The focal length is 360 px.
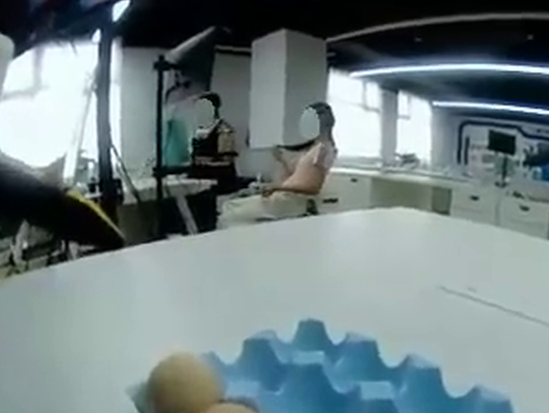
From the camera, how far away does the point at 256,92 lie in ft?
15.05

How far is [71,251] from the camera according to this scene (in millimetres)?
1690

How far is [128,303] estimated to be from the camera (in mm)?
364

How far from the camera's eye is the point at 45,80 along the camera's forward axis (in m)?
3.55

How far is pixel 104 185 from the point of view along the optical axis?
0.76 metres

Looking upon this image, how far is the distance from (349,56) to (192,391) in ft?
18.83

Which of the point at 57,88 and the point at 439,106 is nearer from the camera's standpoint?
the point at 57,88

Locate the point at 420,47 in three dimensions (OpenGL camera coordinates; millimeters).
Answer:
(1896, 2316, -4412)

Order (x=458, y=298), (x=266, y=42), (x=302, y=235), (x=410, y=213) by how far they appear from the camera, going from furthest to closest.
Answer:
1. (x=266, y=42)
2. (x=410, y=213)
3. (x=302, y=235)
4. (x=458, y=298)

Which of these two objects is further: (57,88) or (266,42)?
(266,42)

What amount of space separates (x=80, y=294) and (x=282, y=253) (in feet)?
0.99

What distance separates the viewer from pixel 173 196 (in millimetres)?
2091

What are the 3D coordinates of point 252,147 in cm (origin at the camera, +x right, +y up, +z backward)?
(-28.4, 77.6, -470.9)

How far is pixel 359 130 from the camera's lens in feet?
19.05

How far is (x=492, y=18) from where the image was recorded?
3032 millimetres

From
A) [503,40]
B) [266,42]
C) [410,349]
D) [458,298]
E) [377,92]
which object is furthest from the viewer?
[377,92]

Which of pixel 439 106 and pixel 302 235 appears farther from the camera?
pixel 439 106

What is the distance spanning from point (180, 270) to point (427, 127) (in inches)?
252.40

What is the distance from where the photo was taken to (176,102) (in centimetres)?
187.2

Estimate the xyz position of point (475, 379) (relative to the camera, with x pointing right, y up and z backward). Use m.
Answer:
(0.146, -0.118, -0.210)

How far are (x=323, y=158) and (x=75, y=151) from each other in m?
1.78

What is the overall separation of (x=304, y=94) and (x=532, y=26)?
2.86m

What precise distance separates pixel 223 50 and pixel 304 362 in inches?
213.32
